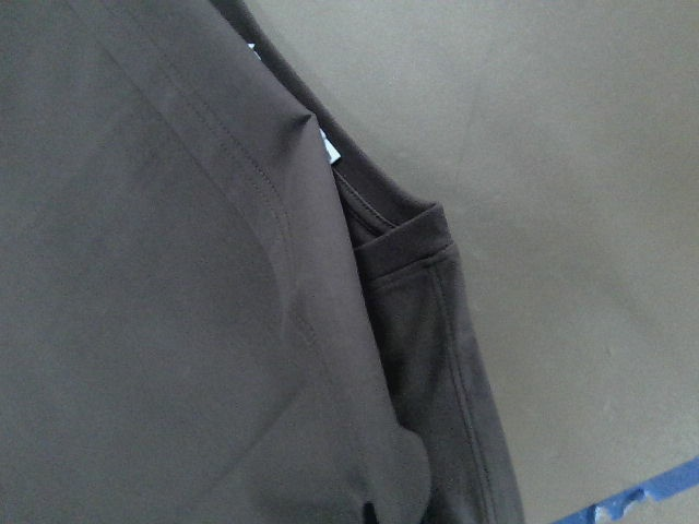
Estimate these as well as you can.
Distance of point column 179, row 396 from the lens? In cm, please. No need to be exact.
Point column 179, row 396 sits about 25 centimeters away.
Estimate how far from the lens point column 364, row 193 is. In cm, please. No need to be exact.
It's roughly 22 centimeters from the lens.
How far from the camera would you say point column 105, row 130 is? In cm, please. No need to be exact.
25 centimeters.
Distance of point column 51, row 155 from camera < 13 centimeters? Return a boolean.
false
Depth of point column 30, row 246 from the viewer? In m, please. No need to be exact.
The camera is 0.27 meters from point column 30, row 246.
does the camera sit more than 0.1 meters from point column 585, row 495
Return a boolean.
true
